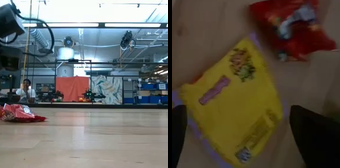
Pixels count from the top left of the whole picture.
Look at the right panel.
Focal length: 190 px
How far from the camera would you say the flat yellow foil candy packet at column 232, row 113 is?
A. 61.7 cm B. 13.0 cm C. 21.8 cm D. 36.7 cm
B. 13.0 cm

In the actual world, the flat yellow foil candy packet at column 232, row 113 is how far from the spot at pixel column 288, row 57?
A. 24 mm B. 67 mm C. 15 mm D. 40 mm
B. 67 mm

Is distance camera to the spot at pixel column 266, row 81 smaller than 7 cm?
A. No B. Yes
A. No

